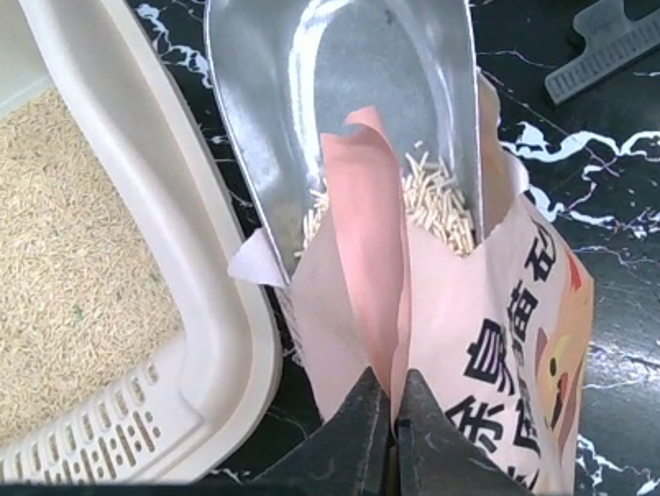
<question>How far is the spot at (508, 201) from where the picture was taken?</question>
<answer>about 20.3 centimetres</answer>
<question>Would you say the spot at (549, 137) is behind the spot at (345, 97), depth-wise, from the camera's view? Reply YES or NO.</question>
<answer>YES</answer>
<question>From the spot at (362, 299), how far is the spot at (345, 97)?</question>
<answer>about 9.7 centimetres</answer>
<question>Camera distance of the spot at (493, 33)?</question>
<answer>about 43.6 centimetres</answer>
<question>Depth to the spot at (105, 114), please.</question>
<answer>about 34.6 centimetres</answer>
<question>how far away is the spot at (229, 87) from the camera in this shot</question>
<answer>about 20.9 centimetres</answer>
